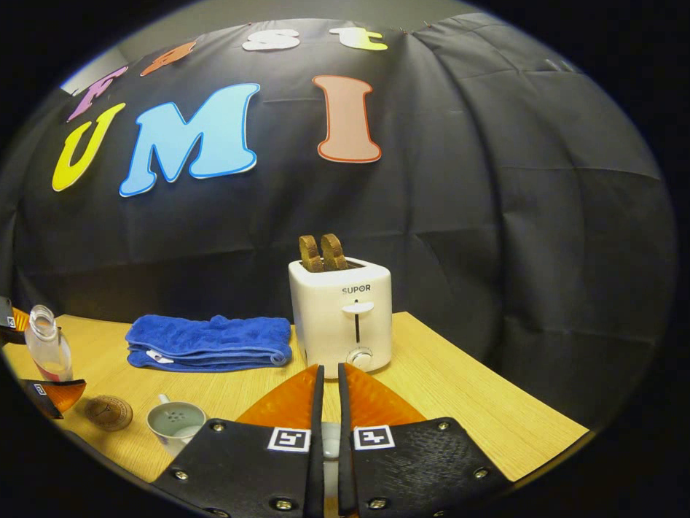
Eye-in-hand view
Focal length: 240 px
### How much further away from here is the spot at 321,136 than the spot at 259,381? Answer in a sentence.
The depth gap between the spot at 259,381 and the farther spot at 321,136 is 200 millimeters.

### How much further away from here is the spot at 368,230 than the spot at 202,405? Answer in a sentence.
The depth gap between the spot at 202,405 and the farther spot at 368,230 is 335 millimeters.

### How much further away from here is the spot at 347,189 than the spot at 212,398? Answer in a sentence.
The depth gap between the spot at 212,398 and the farther spot at 347,189 is 292 millimeters.

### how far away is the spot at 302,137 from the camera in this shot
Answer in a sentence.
The camera depth at the spot at 302,137 is 460 millimeters.

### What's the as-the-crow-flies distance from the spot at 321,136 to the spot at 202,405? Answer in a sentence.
The straight-line distance between the spot at 321,136 and the spot at 202,405 is 612 millimeters.

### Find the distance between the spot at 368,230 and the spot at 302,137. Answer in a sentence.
The distance of the spot at 368,230 from the spot at 302,137 is about 290 millimeters.

